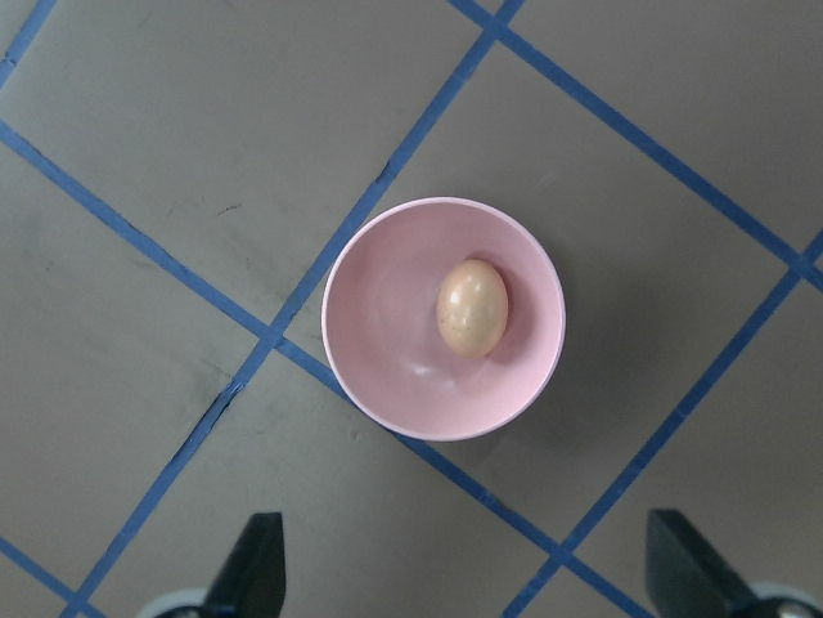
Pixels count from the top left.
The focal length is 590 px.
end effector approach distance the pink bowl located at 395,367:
0.214 metres
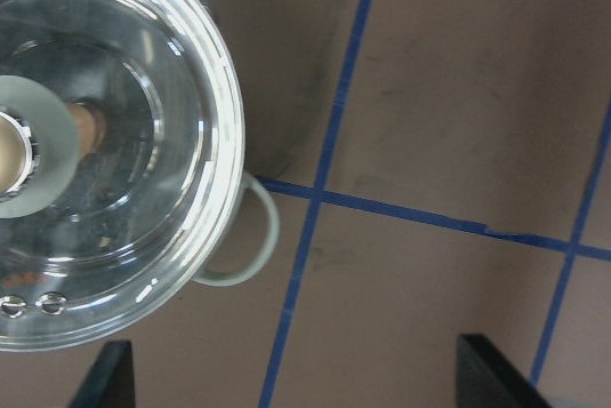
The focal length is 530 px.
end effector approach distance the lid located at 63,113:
0.081 metres
